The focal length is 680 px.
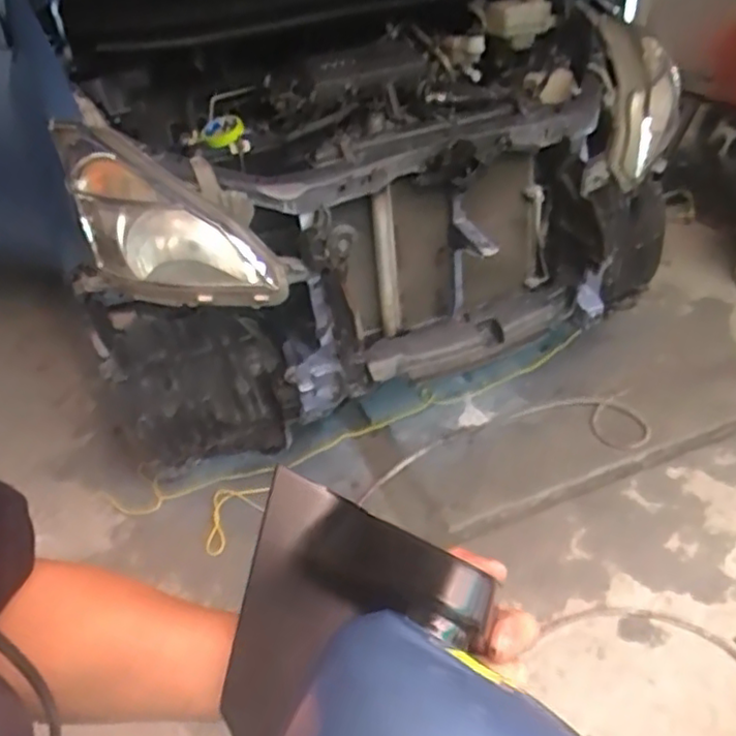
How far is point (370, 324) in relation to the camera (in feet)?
5.132

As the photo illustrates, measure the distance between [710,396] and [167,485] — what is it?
4.942 feet

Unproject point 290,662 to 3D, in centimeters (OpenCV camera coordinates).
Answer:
(-4.0, 15.3, 35.0)

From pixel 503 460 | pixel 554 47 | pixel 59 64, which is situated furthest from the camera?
pixel 503 460

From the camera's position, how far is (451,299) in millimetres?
1611

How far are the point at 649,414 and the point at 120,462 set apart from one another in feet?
4.787

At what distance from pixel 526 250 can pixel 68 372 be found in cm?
146.7

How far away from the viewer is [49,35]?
137.3cm

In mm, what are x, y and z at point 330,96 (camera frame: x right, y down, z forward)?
(-84, -603, 1502)

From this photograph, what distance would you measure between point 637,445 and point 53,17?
168.7 centimetres

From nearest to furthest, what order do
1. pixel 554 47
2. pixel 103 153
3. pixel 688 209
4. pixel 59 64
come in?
pixel 103 153 < pixel 59 64 < pixel 554 47 < pixel 688 209

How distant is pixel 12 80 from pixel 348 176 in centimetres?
85.5

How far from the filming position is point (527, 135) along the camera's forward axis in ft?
4.611

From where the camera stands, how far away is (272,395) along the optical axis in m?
1.588

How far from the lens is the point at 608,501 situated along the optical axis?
1671 mm

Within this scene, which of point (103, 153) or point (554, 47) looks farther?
point (554, 47)

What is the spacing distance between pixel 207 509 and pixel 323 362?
562 mm

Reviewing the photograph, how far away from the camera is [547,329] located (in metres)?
1.647

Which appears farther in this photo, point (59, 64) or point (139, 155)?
point (59, 64)

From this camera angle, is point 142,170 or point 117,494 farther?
point 117,494

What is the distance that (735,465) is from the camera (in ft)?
5.539

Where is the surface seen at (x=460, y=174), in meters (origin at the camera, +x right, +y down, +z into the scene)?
(0.185, -0.388, 1.353)

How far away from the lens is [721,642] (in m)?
1.396
